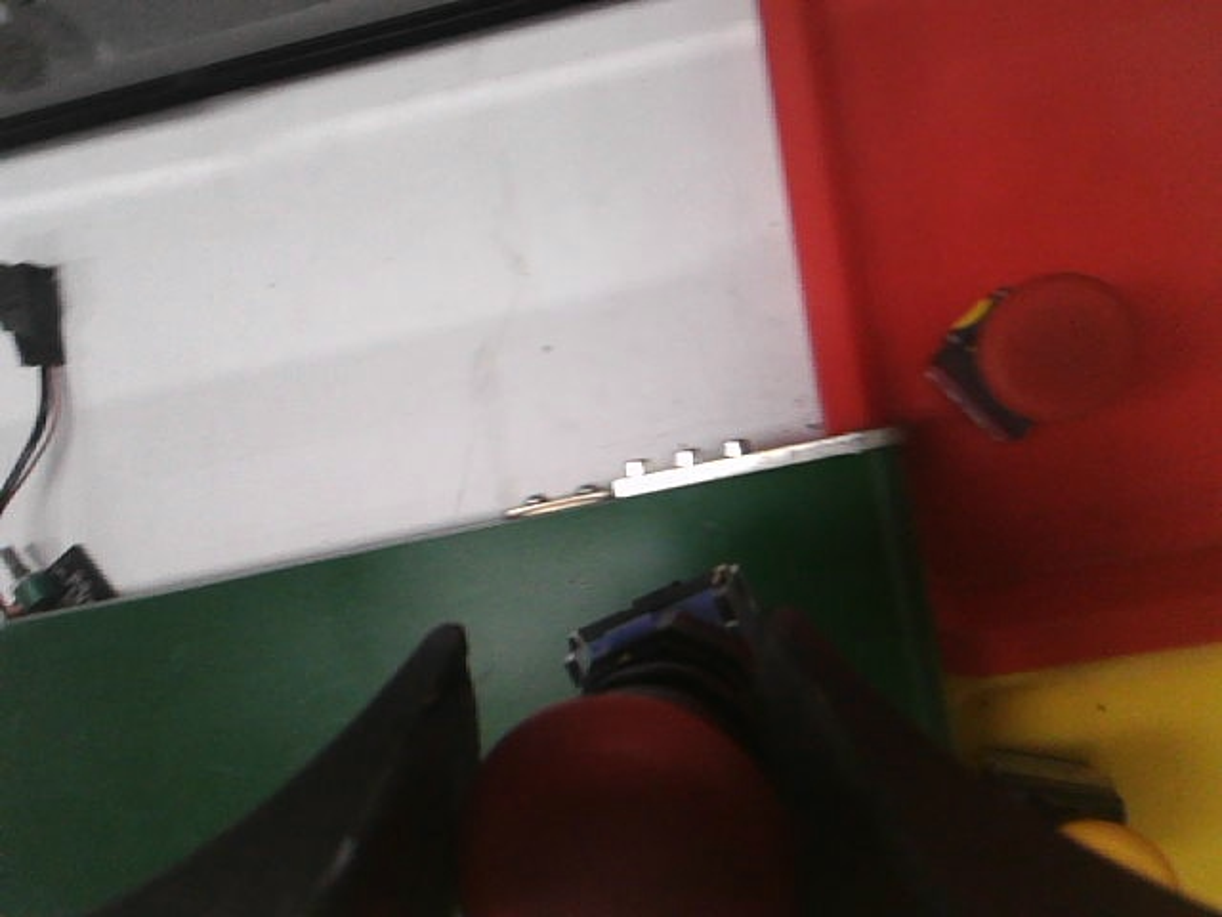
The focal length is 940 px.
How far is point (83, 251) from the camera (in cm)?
36.7
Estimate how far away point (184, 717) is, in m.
0.279
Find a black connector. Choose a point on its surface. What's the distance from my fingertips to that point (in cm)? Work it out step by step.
Where the fingertips would meet: at (629, 694), depth: about 11.7 cm
Black connector: at (27, 285), depth: about 35.5 cm
Forward = object depth - fingertip depth = 35.5 - 11.7 = 23.8 cm
Right of the fingertips: about -21.9 cm
Down from the fingertips: about -8.8 cm
Total distance = sqrt(forward^2 + right^2 + down^2) = sqrt(23.8^2 + (-21.9)^2 + (-8.8)^2) = 33.5 cm
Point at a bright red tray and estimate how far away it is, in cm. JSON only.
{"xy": [982, 144], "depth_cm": 31.3}
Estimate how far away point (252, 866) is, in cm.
6.7
